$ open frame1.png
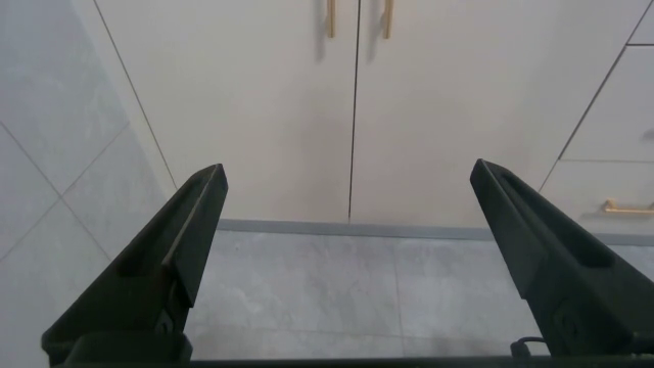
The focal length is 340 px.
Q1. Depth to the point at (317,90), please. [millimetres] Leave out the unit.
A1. 596

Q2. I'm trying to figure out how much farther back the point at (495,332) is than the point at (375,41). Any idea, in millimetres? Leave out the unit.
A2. 249

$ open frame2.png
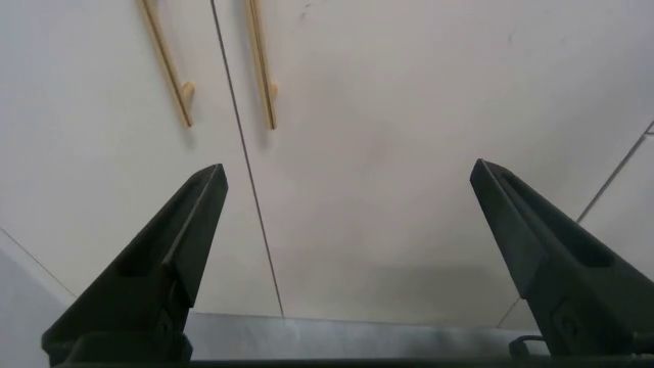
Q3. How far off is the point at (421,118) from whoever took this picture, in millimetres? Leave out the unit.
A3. 315

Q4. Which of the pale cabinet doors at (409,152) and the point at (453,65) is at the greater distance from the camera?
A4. pale cabinet doors at (409,152)

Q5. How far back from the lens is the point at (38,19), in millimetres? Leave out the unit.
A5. 262

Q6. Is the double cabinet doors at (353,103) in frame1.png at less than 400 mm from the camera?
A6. No.

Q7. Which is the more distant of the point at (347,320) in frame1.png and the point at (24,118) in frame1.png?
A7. point at (347,320) in frame1.png

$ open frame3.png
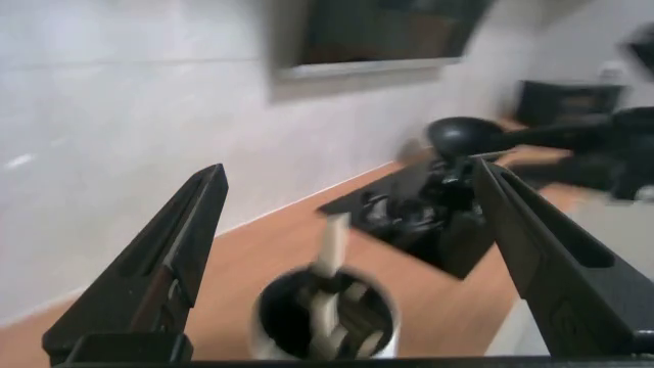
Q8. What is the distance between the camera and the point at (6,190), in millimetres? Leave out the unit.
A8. 523

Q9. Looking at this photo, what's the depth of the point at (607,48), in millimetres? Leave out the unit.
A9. 1575

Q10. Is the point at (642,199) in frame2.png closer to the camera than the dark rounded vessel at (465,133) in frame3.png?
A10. Yes.

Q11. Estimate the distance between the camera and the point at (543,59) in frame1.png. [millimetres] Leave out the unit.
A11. 540

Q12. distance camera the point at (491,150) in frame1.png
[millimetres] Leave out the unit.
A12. 679

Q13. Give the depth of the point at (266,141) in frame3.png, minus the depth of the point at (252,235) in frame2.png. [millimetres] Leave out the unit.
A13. 418

